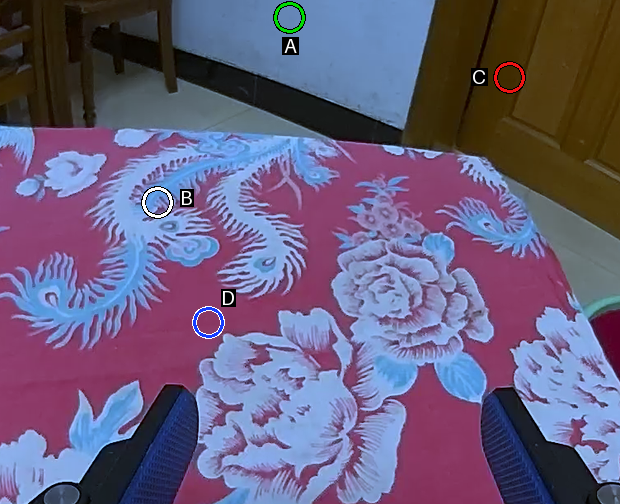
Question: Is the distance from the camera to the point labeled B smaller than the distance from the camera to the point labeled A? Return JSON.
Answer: {"result": true}

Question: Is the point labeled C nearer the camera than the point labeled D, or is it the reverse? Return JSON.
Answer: {"result": "point labeled D"}

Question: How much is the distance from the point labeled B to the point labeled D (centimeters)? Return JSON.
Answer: {"result_cm": 13.6}

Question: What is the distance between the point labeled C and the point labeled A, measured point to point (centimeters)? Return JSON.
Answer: {"result_cm": 74.3}

